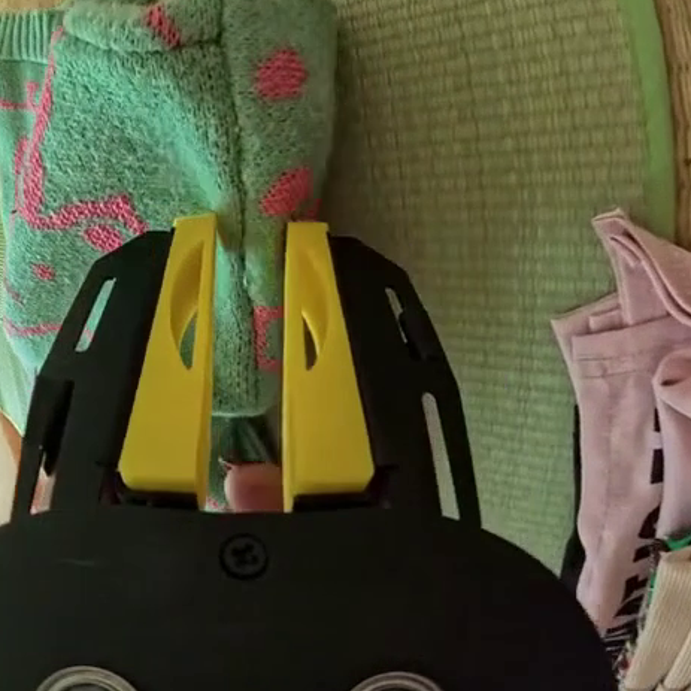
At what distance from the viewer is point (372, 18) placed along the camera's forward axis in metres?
0.169

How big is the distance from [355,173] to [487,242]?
0.255 feet

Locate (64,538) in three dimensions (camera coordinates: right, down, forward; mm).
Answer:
(-36, 29, 47)

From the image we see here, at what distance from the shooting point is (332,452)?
0.235 feet

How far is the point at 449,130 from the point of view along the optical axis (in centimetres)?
18.1

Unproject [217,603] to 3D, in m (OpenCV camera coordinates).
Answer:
(-0.014, 0.034, 0.048)

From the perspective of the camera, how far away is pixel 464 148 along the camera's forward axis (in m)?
0.182

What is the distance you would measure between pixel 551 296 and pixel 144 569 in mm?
197

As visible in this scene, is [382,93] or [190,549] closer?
[190,549]

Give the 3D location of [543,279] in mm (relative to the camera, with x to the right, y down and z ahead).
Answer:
(96, -26, 191)

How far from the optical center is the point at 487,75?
0.162m

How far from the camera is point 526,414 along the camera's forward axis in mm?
223

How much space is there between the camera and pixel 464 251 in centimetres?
20.4

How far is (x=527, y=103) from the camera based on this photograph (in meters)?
0.160

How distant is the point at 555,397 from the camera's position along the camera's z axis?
21.1 cm

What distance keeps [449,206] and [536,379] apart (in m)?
0.099

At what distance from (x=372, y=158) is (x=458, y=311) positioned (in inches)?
3.58

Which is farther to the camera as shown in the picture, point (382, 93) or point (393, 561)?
point (382, 93)

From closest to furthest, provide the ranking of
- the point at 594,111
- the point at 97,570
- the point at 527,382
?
1. the point at 97,570
2. the point at 594,111
3. the point at 527,382

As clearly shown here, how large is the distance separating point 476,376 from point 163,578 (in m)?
0.202

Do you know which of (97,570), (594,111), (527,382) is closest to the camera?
(97,570)

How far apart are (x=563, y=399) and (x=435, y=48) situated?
0.184 m

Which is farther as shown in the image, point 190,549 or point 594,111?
point 594,111
